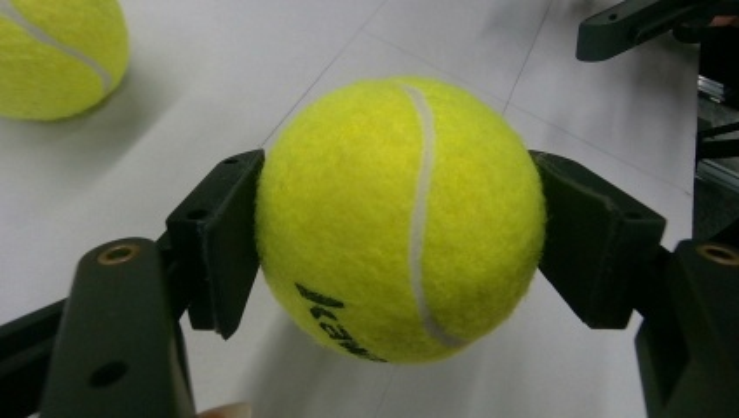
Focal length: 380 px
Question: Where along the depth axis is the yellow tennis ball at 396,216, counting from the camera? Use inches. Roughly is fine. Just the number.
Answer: 2

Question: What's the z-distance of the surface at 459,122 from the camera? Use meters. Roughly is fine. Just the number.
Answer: 0.06

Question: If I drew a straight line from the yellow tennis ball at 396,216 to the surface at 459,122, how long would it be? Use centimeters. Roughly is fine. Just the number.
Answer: 2

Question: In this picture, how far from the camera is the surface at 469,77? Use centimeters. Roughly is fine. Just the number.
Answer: 21

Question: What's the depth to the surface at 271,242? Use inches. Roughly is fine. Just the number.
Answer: 3

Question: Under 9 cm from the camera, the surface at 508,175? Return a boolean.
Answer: true

